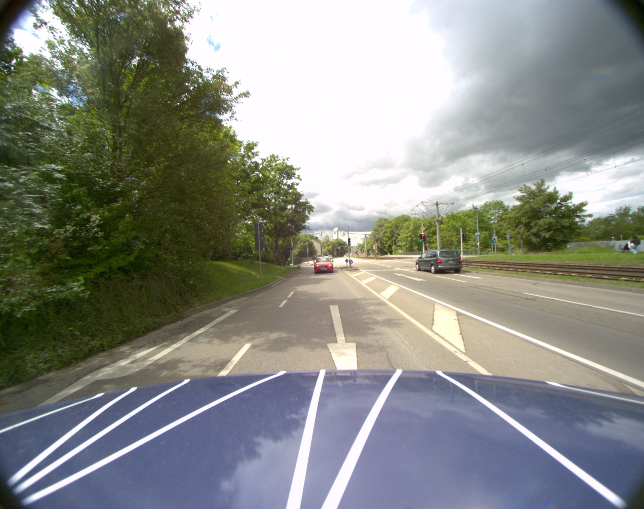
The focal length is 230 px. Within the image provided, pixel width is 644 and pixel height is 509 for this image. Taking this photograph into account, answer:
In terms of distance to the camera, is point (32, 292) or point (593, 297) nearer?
point (32, 292)

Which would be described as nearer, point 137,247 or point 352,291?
point 137,247

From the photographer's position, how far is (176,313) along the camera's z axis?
6.37 m

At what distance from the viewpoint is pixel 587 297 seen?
712 centimetres

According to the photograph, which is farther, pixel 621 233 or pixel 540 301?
pixel 621 233

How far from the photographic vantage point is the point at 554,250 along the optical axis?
2780cm

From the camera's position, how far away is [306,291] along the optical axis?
1085 centimetres

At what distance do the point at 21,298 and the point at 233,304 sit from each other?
5.40 metres

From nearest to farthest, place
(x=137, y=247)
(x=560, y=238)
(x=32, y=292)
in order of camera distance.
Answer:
(x=32, y=292), (x=137, y=247), (x=560, y=238)

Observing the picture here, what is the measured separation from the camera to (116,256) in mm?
5577

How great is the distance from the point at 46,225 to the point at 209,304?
435 centimetres

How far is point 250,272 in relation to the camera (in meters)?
16.5

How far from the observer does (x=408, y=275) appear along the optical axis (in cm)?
1596

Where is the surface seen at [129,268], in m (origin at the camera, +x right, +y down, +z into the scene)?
(-4.38, 0.25, 5.11)

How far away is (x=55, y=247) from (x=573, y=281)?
645 inches

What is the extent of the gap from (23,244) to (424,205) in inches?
1179

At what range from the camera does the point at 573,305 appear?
20.9 feet

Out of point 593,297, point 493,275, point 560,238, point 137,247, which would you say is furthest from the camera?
point 560,238

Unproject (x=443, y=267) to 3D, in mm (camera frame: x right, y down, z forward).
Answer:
(7710, 644, 14509)

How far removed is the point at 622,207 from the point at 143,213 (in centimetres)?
7647

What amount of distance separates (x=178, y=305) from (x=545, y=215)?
134 feet

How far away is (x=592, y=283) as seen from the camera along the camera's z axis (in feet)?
28.7

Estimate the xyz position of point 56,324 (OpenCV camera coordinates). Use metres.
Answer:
(-4.70, 1.18, 3.98)
